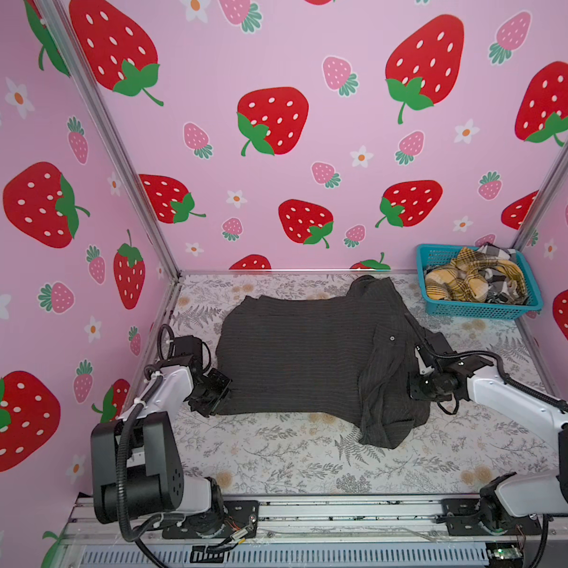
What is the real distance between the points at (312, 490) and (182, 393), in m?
0.400
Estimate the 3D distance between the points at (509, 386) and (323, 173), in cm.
72.9
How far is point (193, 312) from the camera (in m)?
1.126
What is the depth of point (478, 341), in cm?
105.3
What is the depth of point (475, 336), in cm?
106.8
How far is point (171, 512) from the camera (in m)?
0.435
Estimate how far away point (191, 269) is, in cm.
126.2
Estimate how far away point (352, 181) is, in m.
1.010
